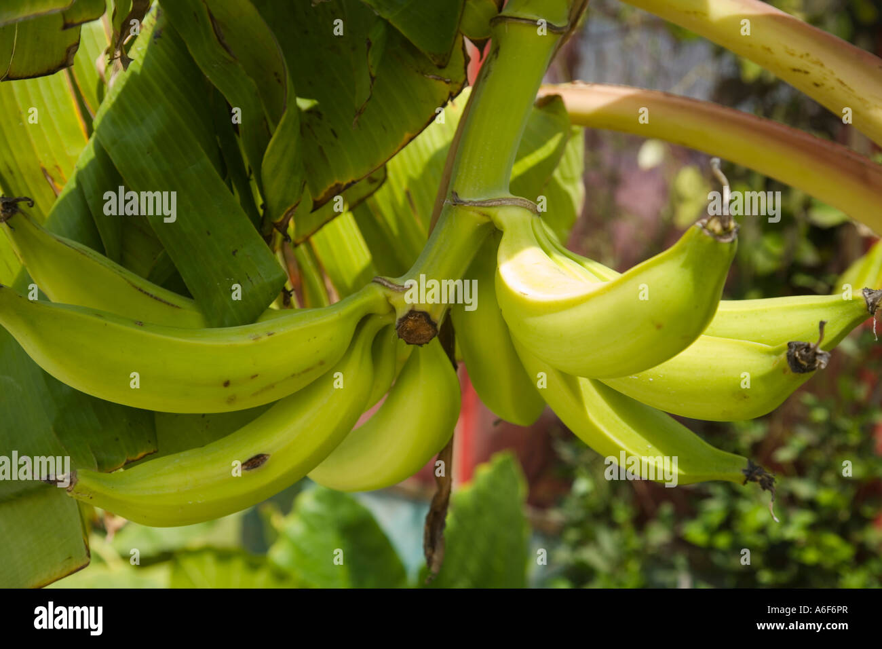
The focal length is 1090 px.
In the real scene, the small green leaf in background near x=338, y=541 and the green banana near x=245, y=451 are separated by 0.702 metres, point to point.
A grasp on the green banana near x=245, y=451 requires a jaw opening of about 0.040 metres.
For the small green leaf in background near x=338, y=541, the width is 0.109 metres.
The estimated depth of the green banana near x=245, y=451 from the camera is 0.591 metres.
